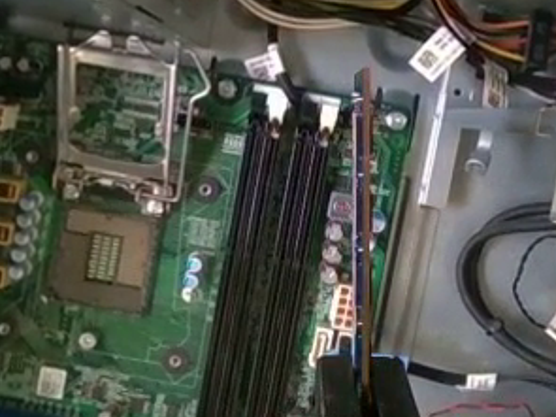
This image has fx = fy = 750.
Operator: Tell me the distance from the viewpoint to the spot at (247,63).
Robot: 31.4 cm
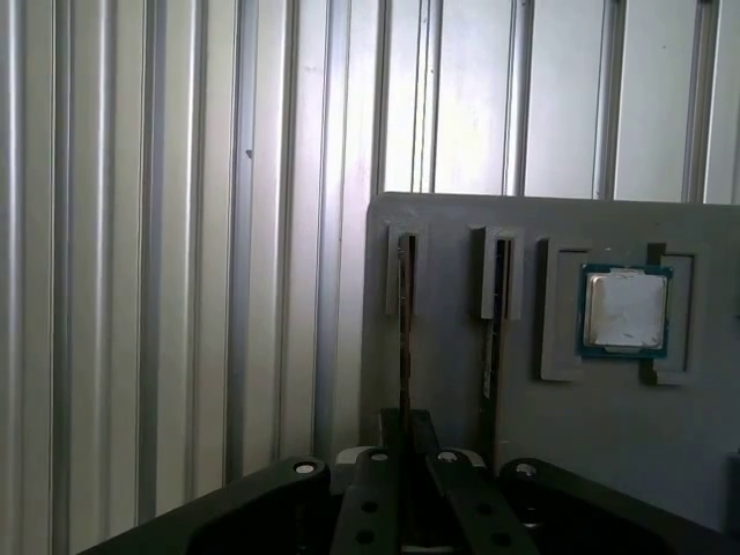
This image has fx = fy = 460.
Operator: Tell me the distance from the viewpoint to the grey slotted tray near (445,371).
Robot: 19.5 cm
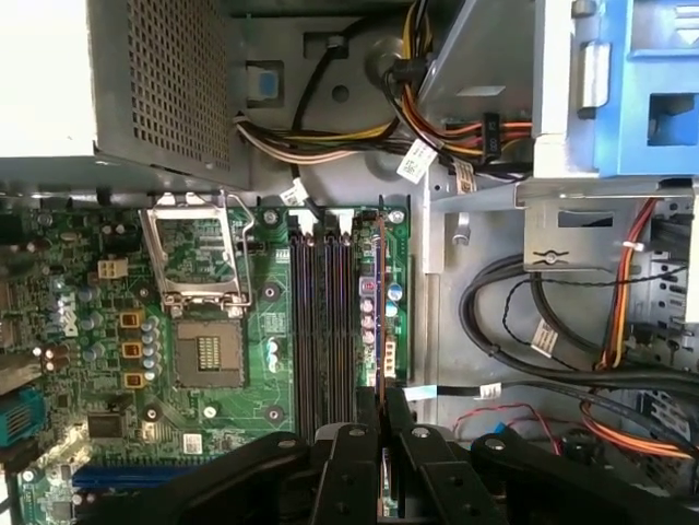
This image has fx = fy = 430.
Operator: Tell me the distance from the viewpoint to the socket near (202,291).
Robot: 24.8 cm
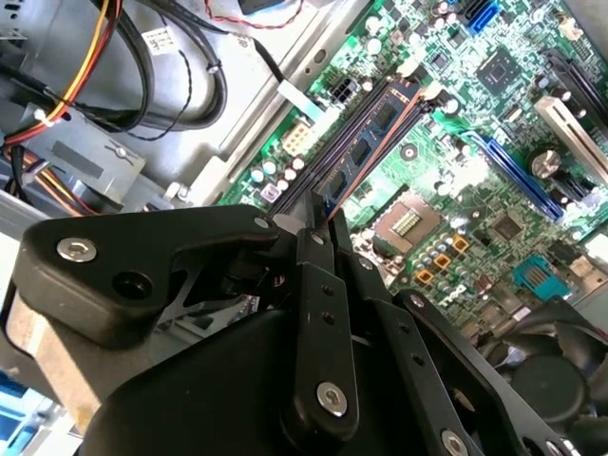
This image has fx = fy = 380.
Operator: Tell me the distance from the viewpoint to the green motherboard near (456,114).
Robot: 24.7 cm
